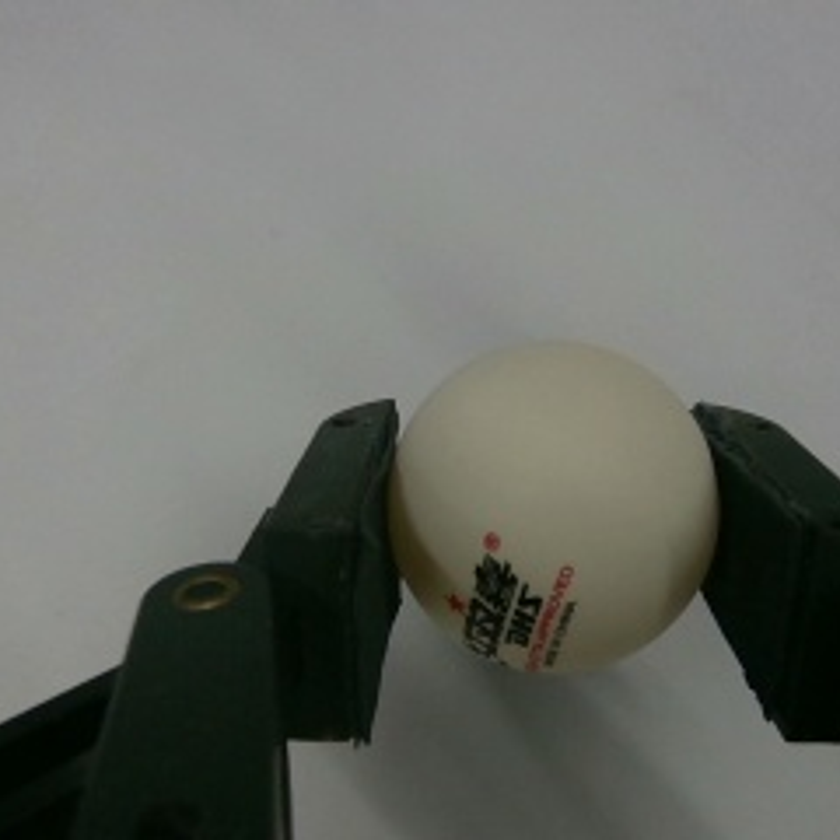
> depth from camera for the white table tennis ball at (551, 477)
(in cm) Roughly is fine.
About 7 cm
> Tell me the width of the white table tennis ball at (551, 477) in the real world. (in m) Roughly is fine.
About 0.03 m
